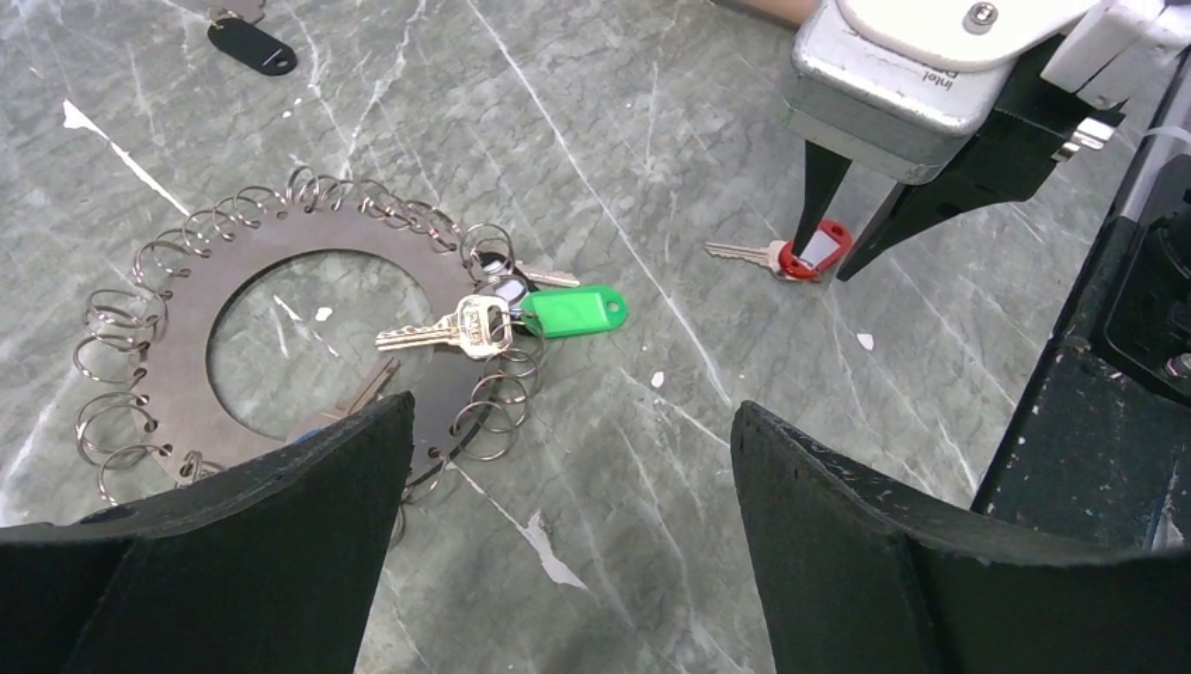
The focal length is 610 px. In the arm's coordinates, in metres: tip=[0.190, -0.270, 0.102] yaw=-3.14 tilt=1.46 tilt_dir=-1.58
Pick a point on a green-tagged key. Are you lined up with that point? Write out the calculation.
Green-tagged key: at (569, 311)
Where the gripper would land if lowered straight down: (539, 517)
Offset right in the picture ≈ 0.007 m
Offset up in the picture ≈ 0.087 m
Picture right, in the arm's axes = (cos(yaw), sin(yaw)) = (cos(-3.14), sin(-3.14)) = (-1.000, -0.002)
Picture up, in the arm's axes = (-sin(yaw), cos(yaw)) = (0.002, -1.000)
Move = offset right · picture right + offset up · picture up = 0.007 · (-1.000, -0.002) + 0.087 · (0.002, -1.000) = (-0.007, -0.087) m
Goal = tip + move = (0.190, -0.270) + (-0.007, -0.087) = (0.183, -0.357) m
Length of the move = √((-0.007)² + (-0.087)²) = 0.087 m
Lined up (within 0.02 m)? 0.087 ≥ 0.02, so no
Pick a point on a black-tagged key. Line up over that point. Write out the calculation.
Black-tagged key: at (254, 47)
Where the gripper would land if lowered straight down: (539, 517)
Offset right in the picture ≈ -0.166 m
Offset up in the picture ≈ 0.234 m
Picture right, in the arm's axes = (cos(yaw), sin(yaw)) = (cos(-3.14), sin(-3.14)) = (-1.000, -0.002)
Picture up, in the arm's axes = (-sin(yaw), cos(yaw)) = (0.002, -1.000)
Move = offset right · picture right + offset up · picture up = -0.166 · (-1.000, -0.002) + 0.234 · (0.002, -1.000) = (0.166, -0.234) m
Goal = tip + move = (0.190, -0.270) + (0.166, -0.234) = (0.356, -0.504) m
Length of the move = √(0.166² + (-0.234)²) = 0.287 m
Lined up already (within 0.02 m)? 0.287 ≥ 0.02, so no
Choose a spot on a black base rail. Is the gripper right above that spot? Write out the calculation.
Black base rail: at (1082, 423)
Where the gripper would land if lowered straight down: (539, 517)
Offset right in the picture ≈ 0.251 m
Offset up in the picture ≈ 0.057 m
Picture right, in the arm's axes = (cos(yaw), sin(yaw)) = (cos(-3.14), sin(-3.14)) = (-1.000, -0.002)
Picture up, in the arm's axes = (-sin(yaw), cos(yaw)) = (0.002, -1.000)
Move = offset right · picture right + offset up · picture up = 0.251 · (-1.000, -0.002) + 0.057 · (0.002, -1.000) = (-0.251, -0.058) m
Goal = tip + move = (0.190, -0.270) + (-0.251, -0.058) = (-0.061, -0.328) m
Length of the move = √((-0.251)² + (-0.058)²) = 0.258 m
Lined up (within 0.02 m)? 0.258 ≥ 0.02, so no
